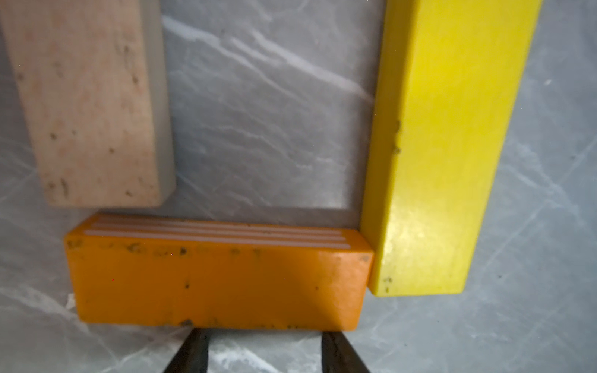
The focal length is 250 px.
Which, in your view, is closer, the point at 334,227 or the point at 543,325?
the point at 334,227

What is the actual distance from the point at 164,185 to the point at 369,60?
0.065 metres

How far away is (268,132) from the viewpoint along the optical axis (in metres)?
0.074

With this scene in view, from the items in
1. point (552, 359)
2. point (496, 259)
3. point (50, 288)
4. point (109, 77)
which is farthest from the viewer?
point (552, 359)

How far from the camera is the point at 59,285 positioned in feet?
0.247

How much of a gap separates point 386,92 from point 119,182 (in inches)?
2.90

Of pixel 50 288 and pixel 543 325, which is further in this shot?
pixel 543 325

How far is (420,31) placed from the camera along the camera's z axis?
63mm

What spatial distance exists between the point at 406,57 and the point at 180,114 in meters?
0.060

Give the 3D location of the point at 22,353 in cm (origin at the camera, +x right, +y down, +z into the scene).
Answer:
(-10.3, 5.9, 7.9)

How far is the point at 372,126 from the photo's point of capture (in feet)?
0.260

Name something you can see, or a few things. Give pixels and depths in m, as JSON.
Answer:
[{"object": "long yellow wooden bar", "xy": [436, 147], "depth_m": 0.071}, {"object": "flat orange wooden bar", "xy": [219, 283], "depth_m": 0.069}, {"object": "plain tan wooden bar", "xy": [88, 89], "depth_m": 0.051}]

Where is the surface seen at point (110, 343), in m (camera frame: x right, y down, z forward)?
(-0.071, 0.055, 0.085)

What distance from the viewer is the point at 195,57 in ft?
0.213

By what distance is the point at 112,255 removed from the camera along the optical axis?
0.202 feet

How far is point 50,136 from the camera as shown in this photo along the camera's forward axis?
5.2 cm

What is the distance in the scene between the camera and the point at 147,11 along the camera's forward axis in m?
0.052
